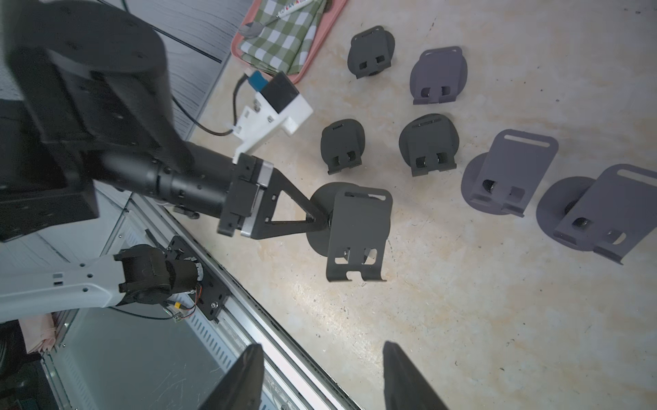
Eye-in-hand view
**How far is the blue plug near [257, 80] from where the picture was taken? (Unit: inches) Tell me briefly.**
Along the camera's viewing axis, the blue plug near [257, 80] is 8.3 in out.

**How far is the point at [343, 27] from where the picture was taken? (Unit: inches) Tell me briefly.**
Along the camera's viewing axis, the point at [343, 27] is 17.1 in out.

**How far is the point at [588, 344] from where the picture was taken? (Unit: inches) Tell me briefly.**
Along the camera's viewing axis, the point at [588, 344] is 10.4 in out.

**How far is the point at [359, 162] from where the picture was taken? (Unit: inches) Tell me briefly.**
Along the camera's viewing axis, the point at [359, 162] is 14.9 in out.

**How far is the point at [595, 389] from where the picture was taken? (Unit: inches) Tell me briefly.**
Along the camera's viewing axis, the point at [595, 389] is 10.2 in out.

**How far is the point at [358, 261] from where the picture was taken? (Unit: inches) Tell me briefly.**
Along the camera's viewing axis, the point at [358, 261] is 8.2 in out.

